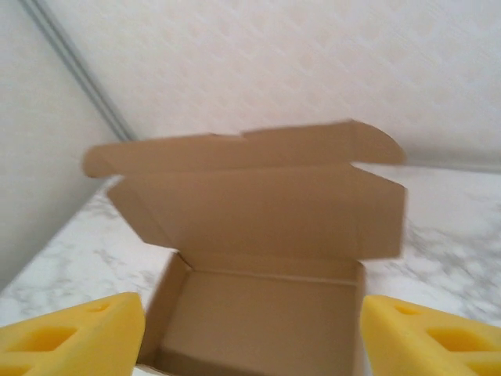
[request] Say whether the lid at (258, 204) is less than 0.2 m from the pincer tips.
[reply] No.
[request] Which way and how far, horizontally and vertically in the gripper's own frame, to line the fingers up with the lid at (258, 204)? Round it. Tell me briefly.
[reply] Move 0.01 m right and 0.09 m down.
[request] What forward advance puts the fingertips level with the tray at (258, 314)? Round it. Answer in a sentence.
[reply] For the fingertips to be even with the tray at (258, 314), the arm must advance 0.25 m.
